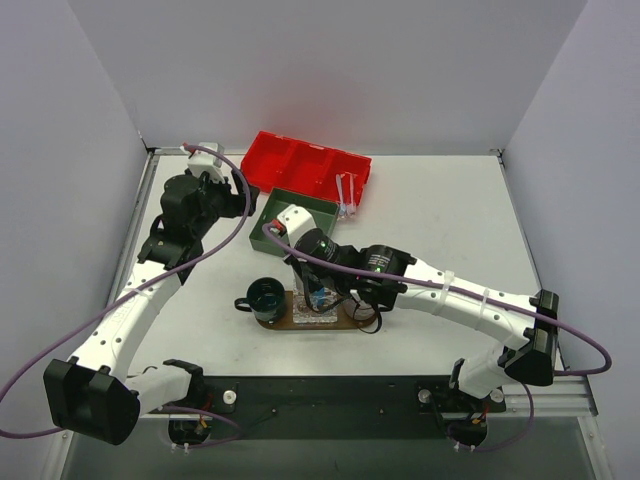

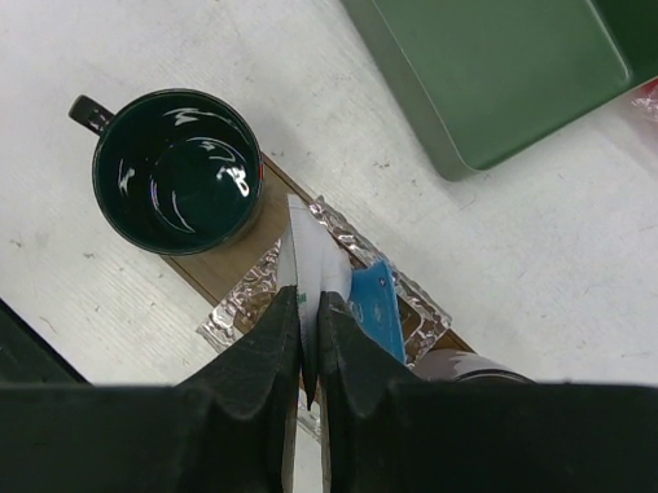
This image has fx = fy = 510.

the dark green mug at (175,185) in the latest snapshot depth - 34.6 centimeters.
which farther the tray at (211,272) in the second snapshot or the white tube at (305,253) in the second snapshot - The tray.
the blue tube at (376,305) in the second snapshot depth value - 22.3 centimeters.
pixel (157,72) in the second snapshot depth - 37.5 centimeters.
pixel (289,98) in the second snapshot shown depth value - 38.2 centimeters.
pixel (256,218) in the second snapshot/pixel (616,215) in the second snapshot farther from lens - Pixel (616,215) in the second snapshot.
